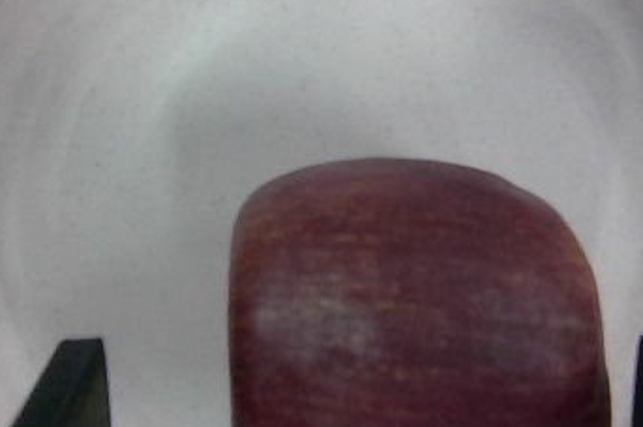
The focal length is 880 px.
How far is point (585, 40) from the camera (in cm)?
19.3
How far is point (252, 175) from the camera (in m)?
0.204
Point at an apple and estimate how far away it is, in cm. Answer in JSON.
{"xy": [422, 403], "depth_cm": 13.3}
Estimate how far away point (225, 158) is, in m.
0.203
